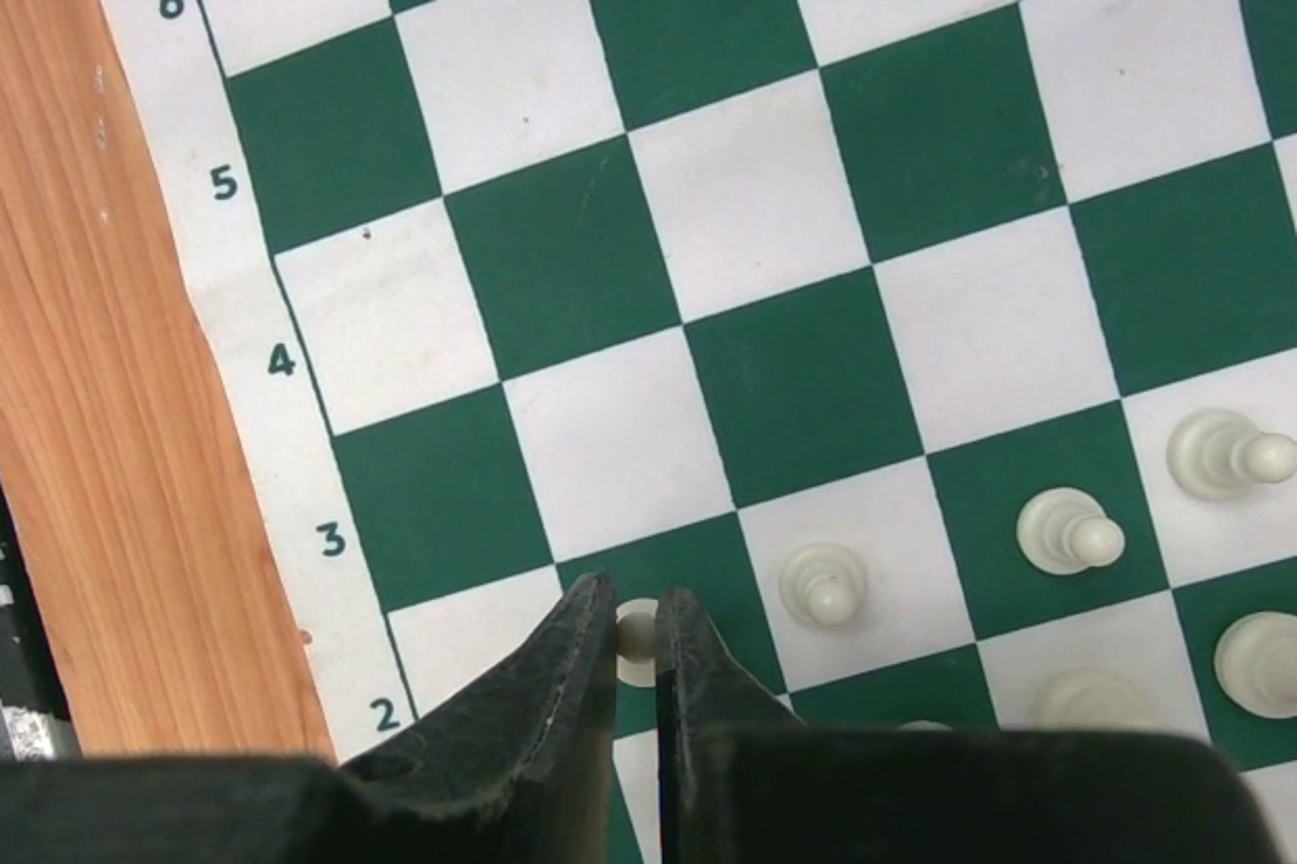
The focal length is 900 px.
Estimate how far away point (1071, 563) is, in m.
0.163
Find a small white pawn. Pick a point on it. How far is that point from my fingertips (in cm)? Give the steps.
Where the fingertips would meet: pixel (636, 603), depth: about 14.9 cm
Small white pawn: pixel (1223, 456), depth: about 16.1 cm
Forward = object depth - fingertip depth = 16.1 - 14.9 = 1.2 cm
Right of the fingertips: about 10.6 cm
Down from the fingertips: about -2.5 cm
Straight-line distance = sqrt(forward^2 + right^2 + down^2) = sqrt(1.2^2 + 10.6^2 + (-2.5)^2) = 11.0 cm
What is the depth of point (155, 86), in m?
0.178
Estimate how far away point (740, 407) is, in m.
0.171
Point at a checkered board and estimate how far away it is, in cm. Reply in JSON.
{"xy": [696, 286], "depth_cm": 17.0}
